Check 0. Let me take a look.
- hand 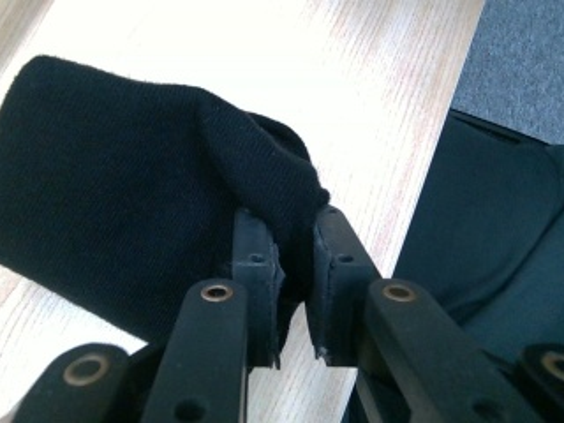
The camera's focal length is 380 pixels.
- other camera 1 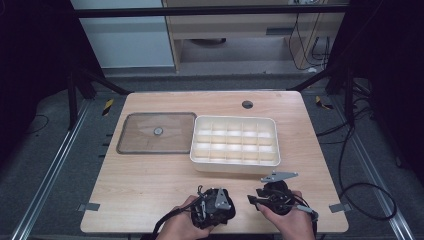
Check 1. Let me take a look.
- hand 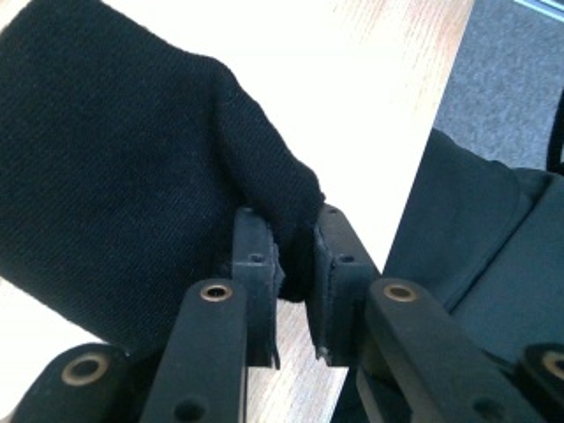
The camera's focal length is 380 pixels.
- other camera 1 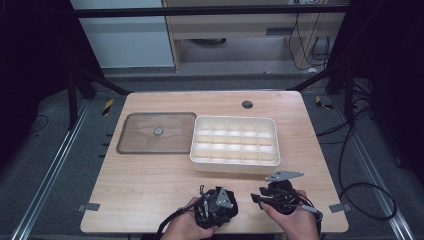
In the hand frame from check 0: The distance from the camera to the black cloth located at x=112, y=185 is 8.2 cm.
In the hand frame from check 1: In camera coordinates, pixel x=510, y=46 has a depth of 90.5 cm.
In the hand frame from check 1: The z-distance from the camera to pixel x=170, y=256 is 8.7 cm.
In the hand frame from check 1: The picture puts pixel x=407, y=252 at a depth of 20.4 cm.
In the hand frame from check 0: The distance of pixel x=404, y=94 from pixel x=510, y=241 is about 10.6 cm.
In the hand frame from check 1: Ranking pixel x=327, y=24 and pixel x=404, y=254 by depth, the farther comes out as pixel x=404, y=254.
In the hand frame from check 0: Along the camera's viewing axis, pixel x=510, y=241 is 20.6 cm out.
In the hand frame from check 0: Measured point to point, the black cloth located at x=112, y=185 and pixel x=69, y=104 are 2.0 cm apart.
